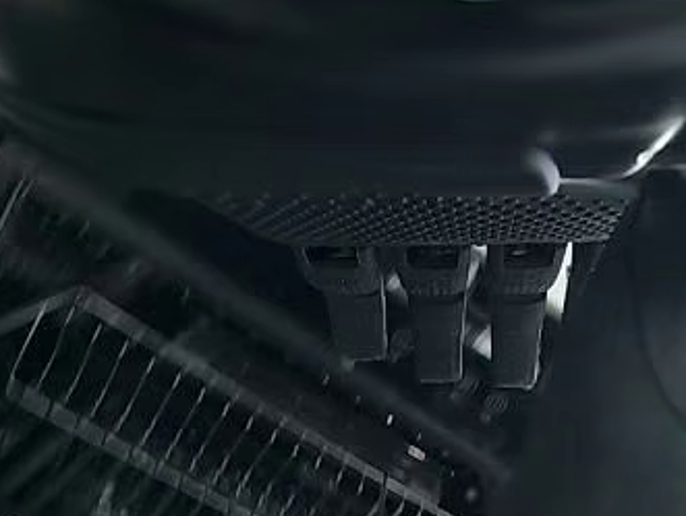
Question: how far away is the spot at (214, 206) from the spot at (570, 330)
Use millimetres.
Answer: 47

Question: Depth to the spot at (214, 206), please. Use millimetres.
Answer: 85

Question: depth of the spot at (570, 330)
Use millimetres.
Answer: 67

